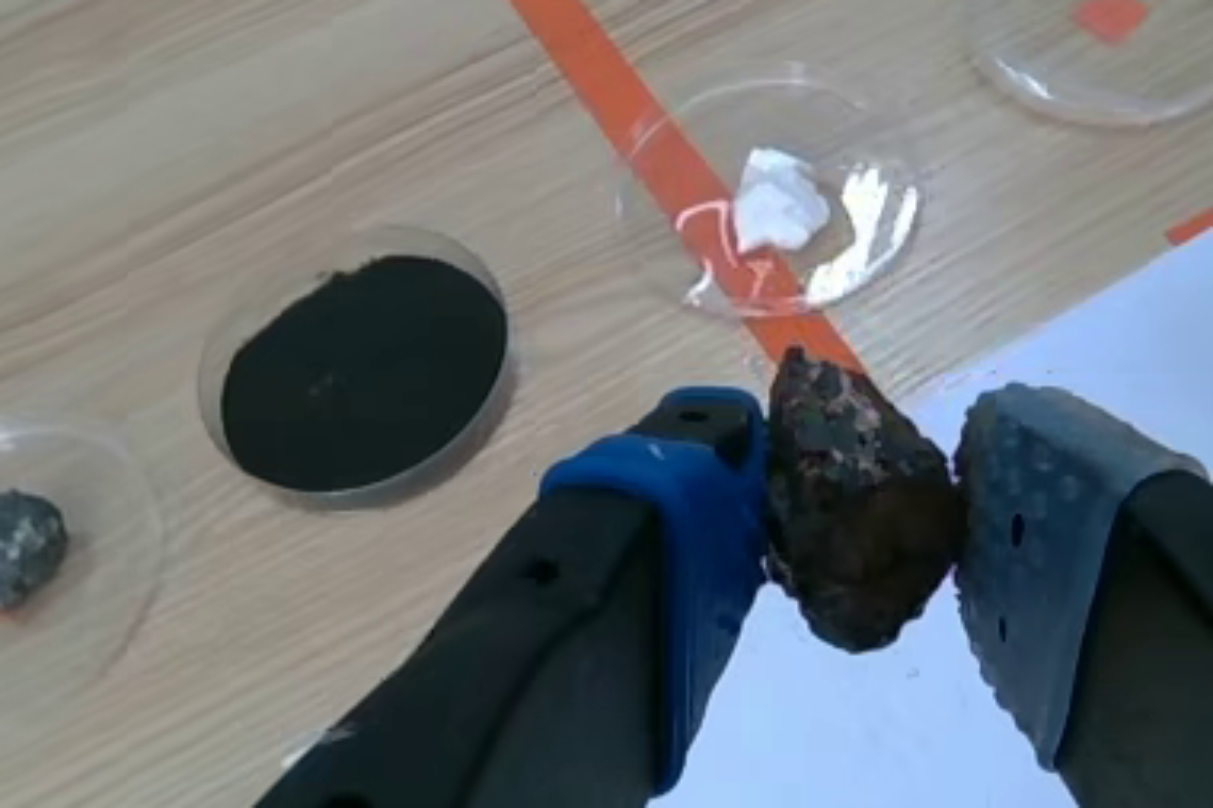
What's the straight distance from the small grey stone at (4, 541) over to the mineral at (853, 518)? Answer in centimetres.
~27.6 centimetres.
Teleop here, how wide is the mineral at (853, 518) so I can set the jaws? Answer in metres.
~0.022 metres.
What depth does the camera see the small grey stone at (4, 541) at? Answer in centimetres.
~32.3 centimetres.
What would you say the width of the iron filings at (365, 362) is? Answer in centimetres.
~8.4 centimetres.
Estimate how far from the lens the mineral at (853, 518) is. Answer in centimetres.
~13.9 centimetres.
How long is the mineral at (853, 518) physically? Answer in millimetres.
~32 millimetres.
